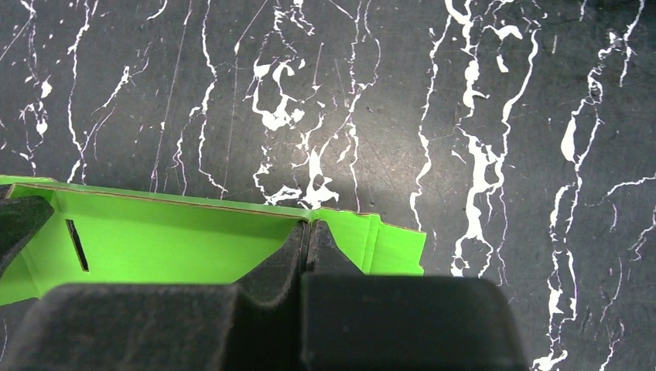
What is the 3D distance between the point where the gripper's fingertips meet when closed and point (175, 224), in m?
0.072

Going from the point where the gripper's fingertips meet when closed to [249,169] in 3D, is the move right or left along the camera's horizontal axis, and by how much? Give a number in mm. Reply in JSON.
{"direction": "left", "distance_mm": 39}

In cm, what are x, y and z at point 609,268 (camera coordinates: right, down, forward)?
(17.8, 5.0, 21.0)

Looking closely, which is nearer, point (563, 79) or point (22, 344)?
point (22, 344)

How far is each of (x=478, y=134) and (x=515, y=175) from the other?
0.034 meters

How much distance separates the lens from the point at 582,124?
20.8 cm

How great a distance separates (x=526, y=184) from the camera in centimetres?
20.6

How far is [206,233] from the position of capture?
0.562 feet

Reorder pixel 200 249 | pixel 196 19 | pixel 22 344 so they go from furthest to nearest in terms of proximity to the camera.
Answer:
pixel 196 19, pixel 200 249, pixel 22 344

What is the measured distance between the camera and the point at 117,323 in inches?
1.20

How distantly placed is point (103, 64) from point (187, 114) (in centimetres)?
5.7

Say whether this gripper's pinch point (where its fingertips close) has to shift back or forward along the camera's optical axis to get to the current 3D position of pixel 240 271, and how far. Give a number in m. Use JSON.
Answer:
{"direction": "forward", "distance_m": 0.033}

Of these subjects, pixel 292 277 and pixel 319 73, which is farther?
pixel 319 73

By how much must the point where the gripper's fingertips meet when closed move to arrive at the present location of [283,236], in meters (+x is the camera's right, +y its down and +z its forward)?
(-0.015, 0.007, 0.023)

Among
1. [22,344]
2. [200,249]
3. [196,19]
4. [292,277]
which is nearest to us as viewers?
[22,344]

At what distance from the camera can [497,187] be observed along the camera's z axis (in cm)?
20.5

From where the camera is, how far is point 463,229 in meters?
0.205

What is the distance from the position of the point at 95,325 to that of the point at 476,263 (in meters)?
0.211

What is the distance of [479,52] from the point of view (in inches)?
8.03

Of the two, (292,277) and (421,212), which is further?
(421,212)

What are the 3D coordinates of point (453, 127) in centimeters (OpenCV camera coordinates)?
(7.6, -3.7, 20.4)

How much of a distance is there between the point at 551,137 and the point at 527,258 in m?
0.077

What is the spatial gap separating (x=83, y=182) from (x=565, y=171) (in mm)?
292

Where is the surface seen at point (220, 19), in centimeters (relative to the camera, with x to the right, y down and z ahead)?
(-6.4, -10.0, 19.6)

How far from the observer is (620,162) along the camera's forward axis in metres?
0.209

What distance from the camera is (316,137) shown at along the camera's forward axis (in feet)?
0.655

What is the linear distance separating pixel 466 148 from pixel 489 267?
7.5 cm
